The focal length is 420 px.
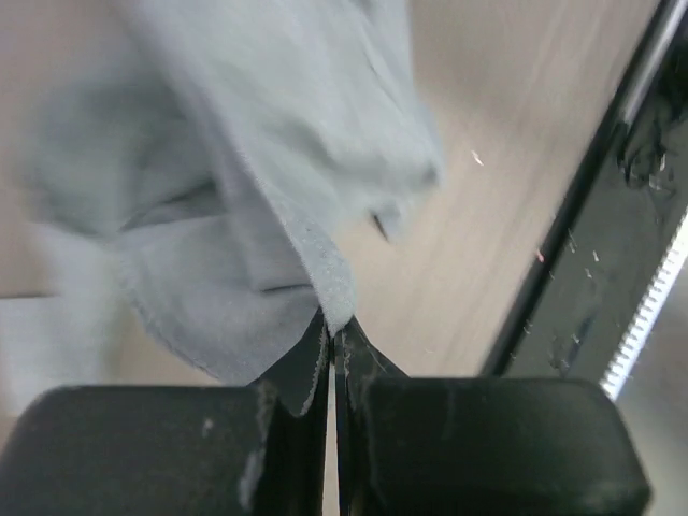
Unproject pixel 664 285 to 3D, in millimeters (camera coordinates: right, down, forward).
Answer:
(336, 26, 438)

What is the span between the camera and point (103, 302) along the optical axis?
15.20 inches

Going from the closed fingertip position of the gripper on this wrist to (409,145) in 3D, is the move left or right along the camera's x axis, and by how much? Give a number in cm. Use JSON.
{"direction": "right", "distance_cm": 5.9}

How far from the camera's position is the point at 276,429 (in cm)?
3.7

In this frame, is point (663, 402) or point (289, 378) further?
point (663, 402)

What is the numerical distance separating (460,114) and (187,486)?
0.415 metres

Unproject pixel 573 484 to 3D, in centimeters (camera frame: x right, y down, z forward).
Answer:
(1.6, 1.6, 2.9)

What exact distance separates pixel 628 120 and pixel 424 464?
19.43 inches

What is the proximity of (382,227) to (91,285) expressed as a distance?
0.272m

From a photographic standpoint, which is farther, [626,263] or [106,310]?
[626,263]

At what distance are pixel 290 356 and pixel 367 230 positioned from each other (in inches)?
12.32

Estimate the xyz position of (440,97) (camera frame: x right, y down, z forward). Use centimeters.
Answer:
(8.9, -15.2, 39.2)

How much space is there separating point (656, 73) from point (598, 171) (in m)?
0.104

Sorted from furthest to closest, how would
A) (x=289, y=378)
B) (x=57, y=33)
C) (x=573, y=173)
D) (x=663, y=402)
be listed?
(x=663, y=402) → (x=573, y=173) → (x=57, y=33) → (x=289, y=378)

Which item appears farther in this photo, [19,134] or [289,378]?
[19,134]

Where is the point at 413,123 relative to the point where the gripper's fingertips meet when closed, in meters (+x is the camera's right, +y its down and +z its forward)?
(0.064, -0.141, 0.227)

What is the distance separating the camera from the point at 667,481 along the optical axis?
472mm

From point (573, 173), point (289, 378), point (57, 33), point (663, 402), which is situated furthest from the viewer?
point (663, 402)

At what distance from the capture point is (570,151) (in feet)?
1.348

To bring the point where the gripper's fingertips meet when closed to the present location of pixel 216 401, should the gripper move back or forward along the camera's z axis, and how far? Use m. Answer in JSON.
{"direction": "back", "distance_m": 0.117}

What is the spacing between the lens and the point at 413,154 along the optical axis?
37.1cm

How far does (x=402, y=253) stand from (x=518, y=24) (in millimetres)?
239

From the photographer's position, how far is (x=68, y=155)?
0.353 m

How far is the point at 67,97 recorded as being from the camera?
351 mm

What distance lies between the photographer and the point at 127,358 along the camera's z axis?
1.309 ft

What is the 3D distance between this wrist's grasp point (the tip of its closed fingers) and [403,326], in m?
0.282

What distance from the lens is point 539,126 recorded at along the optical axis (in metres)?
0.405
